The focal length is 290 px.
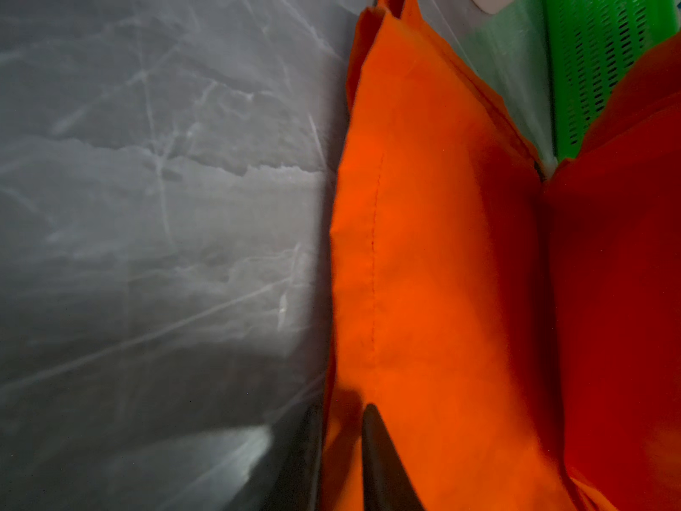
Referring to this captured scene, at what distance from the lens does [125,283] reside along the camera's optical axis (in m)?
0.071

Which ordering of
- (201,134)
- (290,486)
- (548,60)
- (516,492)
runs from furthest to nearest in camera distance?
(548,60) → (516,492) → (201,134) → (290,486)

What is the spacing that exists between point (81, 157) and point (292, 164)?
57 mm

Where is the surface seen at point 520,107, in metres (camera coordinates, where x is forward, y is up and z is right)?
(0.265, 0.129, 0.168)

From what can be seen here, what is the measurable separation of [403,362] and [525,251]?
119 mm

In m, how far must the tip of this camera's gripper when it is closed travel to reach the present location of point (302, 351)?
0.025

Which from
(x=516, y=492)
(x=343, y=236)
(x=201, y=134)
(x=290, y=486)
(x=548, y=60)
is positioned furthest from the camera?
(x=548, y=60)

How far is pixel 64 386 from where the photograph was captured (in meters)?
0.062

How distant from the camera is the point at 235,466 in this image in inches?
3.15

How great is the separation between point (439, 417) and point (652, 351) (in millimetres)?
92

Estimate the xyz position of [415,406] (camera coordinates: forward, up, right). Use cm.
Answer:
(11.0, -5.5, 2.9)

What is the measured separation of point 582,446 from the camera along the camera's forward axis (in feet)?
0.450

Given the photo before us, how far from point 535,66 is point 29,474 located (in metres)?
0.446

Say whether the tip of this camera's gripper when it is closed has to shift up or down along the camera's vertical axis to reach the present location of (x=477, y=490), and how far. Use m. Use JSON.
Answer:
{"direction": "down", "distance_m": 0.042}

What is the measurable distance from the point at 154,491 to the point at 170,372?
0.026m

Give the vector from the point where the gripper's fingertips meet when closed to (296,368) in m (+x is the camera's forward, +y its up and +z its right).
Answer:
(0.001, 0.017, -0.015)

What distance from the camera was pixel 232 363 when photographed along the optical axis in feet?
0.272

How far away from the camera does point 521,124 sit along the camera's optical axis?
0.261 metres

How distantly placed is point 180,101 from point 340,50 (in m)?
0.075

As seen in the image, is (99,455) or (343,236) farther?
(343,236)

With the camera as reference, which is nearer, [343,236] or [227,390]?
[227,390]

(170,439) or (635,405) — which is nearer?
(170,439)

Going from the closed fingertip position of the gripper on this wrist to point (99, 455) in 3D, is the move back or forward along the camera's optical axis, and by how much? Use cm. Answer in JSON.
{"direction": "back", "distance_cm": 3.0}

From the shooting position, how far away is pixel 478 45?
220 mm

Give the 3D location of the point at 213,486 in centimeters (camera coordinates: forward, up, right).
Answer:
(7.6, -5.8, -3.4)

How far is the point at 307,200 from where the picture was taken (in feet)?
0.346

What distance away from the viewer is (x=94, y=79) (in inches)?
2.84
